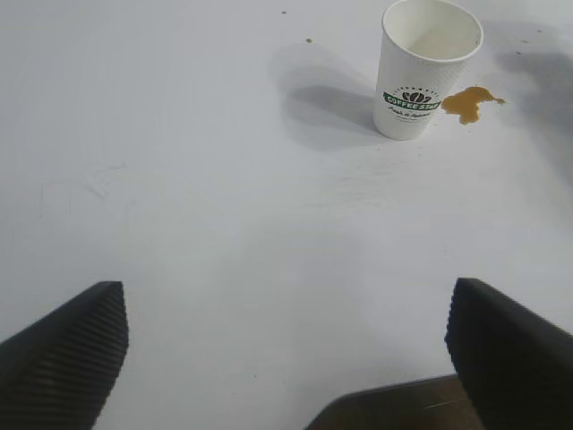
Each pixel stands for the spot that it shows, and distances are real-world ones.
- Euclidean distance the spot at 471,234 to the spot at 333,143: 6.2 in
- Euclidean distance the spot at 398,283 to the spot at 490,234: 4.1 in
- Euclidean distance the spot at 558,41 to the spot at 154,357: 23.3 in
